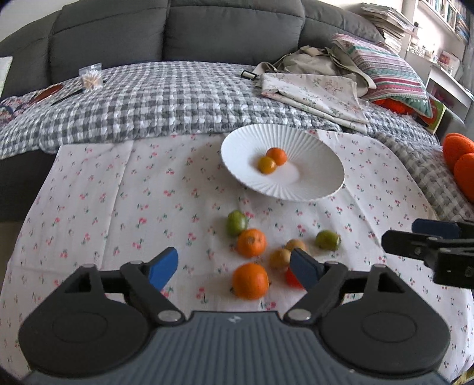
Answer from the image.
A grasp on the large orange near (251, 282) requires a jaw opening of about 3.8 centimeters.
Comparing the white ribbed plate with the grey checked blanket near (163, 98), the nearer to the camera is the white ribbed plate.
